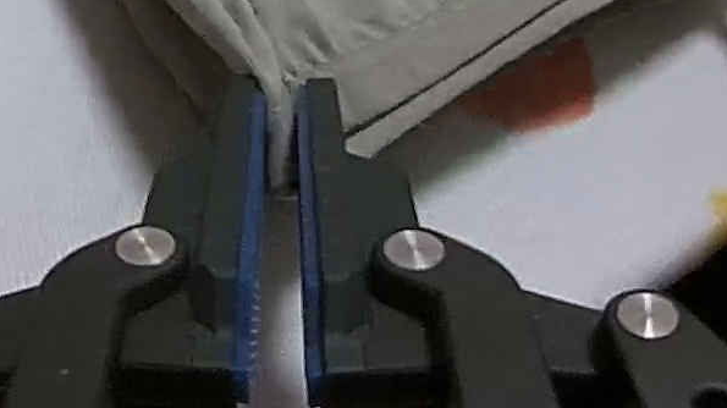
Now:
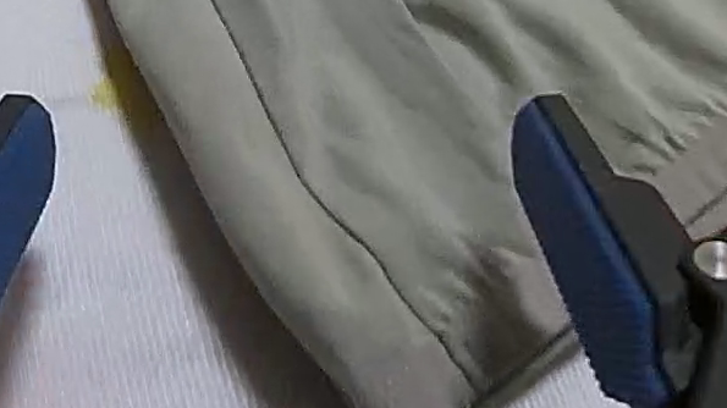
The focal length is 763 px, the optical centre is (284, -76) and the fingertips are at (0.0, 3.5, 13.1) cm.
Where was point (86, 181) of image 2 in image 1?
[2, 6]
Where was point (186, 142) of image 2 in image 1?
out of view
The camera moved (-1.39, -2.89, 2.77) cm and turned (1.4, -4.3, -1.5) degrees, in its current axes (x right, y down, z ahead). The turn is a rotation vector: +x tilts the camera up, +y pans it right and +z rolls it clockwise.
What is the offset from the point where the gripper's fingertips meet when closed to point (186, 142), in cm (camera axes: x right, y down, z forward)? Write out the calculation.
Same point in image 1: out of view, so can't triangulate
Depth by eye ~ 13.9 cm
Right of the camera ~ -1.9 cm
Down from the camera ~ 4.1 cm
Offset = (right, down, depth) - fingertips = (-1.9, 4.1, 13.9) - (0.0, 3.5, 13.1) = (-1.9, 0.6, 0.8) cm
Would closing now pinch that exact spot? maybe
